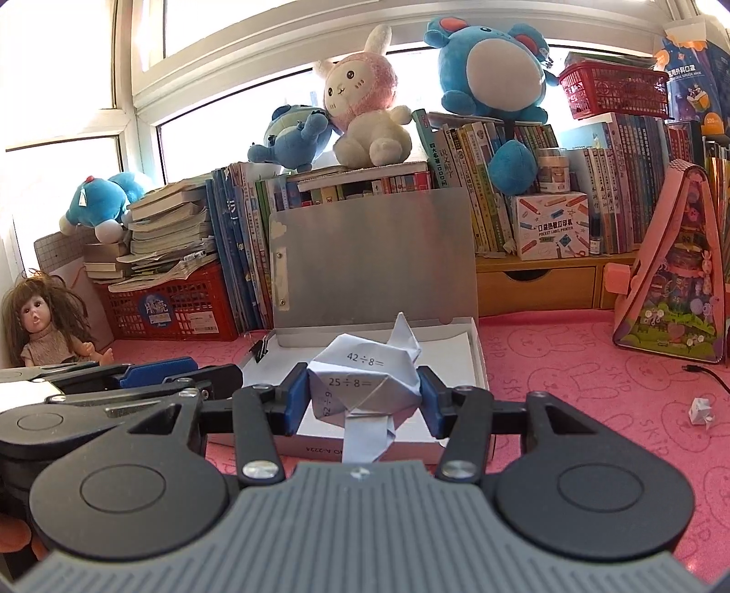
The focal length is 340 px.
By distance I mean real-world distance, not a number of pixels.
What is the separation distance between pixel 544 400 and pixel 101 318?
33.42 inches

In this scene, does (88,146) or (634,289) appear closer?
(634,289)

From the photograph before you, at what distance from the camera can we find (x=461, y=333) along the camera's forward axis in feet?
1.474

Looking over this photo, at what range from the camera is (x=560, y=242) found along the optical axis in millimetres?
443

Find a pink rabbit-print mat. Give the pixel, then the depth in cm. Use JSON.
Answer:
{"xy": [570, 378], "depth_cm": 32.8}

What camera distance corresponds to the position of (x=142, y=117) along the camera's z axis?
0.710 m

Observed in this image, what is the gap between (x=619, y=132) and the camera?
38.0cm

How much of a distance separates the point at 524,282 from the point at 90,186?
0.803 meters

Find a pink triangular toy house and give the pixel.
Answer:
[675,292]

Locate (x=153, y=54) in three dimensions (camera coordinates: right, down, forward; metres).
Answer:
(-0.577, -0.659, 0.643)

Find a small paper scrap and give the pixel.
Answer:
(701, 410)

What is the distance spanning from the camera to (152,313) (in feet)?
1.985

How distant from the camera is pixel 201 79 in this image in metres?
0.641

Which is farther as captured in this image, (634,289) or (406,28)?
(406,28)

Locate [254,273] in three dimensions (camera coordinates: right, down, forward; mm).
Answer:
(-178, -28, 550)

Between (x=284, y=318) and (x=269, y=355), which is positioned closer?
(x=269, y=355)

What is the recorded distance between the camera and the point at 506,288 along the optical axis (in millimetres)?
477

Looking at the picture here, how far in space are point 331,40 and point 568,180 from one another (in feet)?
1.725

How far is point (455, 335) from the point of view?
452 mm

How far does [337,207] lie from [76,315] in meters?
0.531

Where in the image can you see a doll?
(44,319)
